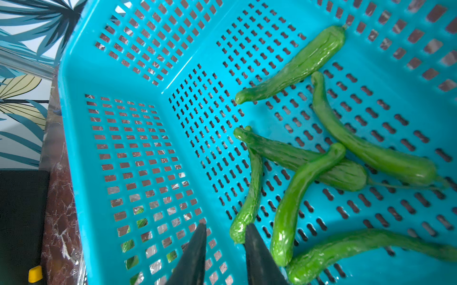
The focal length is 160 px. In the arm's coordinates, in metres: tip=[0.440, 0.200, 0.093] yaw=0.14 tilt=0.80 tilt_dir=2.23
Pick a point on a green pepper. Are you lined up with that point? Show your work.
Green pepper: at (311, 57)
Going straight down, the gripper lands at: (253, 213)
Offset right in the image: about 0.058 m
Offset up in the image: about 0.125 m
Image right, in the arm's axes = (cos(yaw), sin(yaw)) = (cos(0.14), sin(0.14)) = (0.990, 0.140)
Image up, in the arm's axes = (-sin(yaw), cos(yaw)) = (-0.140, 0.990)
Move = offset right * image right + offset up * image up = 0.058 * (0.990, 0.140) + 0.125 * (-0.140, 0.990) = (0.040, 0.132) m
New position = tip + move = (0.440, 0.200) + (0.040, 0.132) = (0.480, 0.332) m
Length of the move = sqrt(0.040^2 + 0.132^2) = 0.138 m
Lined up (within 0.02 m)? 0.138 >= 0.02, so no
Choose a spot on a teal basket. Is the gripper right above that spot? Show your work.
Teal basket: at (159, 62)
Going straight down, the gripper lands at: (253, 213)
Offset right in the image: about -0.118 m
Offset up in the image: about 0.167 m
Image right, in the arm's axes = (cos(yaw), sin(yaw)) = (cos(0.14), sin(0.14)) = (0.990, 0.140)
Image up, in the arm's axes = (-sin(yaw), cos(yaw)) = (-0.140, 0.990)
Move = offset right * image right + offset up * image up = -0.118 * (0.990, 0.140) + 0.167 * (-0.140, 0.990) = (-0.140, 0.149) m
New position = tip + move = (0.440, 0.200) + (-0.140, 0.149) = (0.300, 0.349) m
Length of the move = sqrt((-0.140)^2 + 0.149^2) = 0.204 m
Lined up (within 0.02 m)? 0.204 >= 0.02, so no
